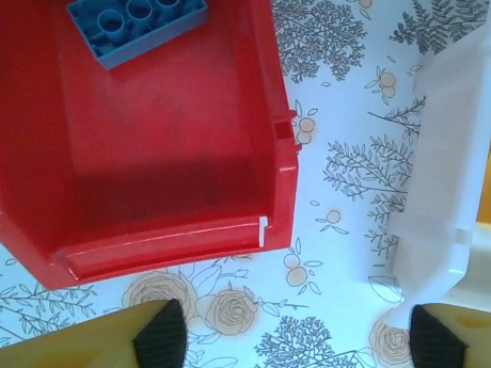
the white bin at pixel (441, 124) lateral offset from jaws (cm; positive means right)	+7.3
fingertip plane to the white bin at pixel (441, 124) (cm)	14.9
